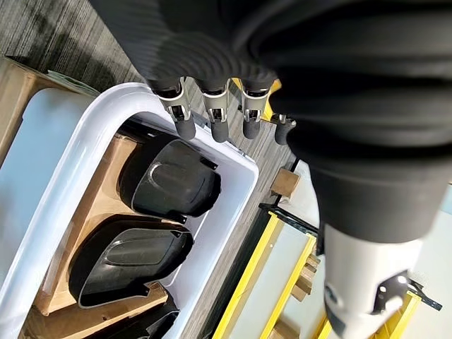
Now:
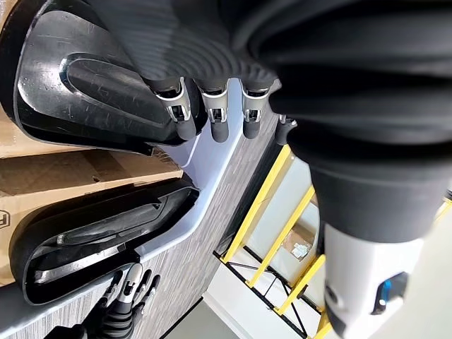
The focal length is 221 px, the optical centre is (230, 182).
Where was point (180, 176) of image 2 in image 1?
[165, 300]
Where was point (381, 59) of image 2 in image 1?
on the gripper
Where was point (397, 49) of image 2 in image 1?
on the gripper
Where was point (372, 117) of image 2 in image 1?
on the gripper
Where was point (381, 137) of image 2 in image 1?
on the gripper
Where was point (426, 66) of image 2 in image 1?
on the gripper
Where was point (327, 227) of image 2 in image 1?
on the gripper
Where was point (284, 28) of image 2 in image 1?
on the gripper
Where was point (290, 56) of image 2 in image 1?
on the gripper
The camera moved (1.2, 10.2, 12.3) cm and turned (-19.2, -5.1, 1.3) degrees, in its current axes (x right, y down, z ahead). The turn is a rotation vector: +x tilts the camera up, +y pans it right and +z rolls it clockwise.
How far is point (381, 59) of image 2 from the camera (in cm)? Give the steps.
In image 1: it moves with the camera, so can't triangulate
Depth ≈ 4.3 cm
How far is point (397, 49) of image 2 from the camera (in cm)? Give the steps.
In image 1: it moves with the camera, so can't triangulate
Depth ≈ 4.1 cm
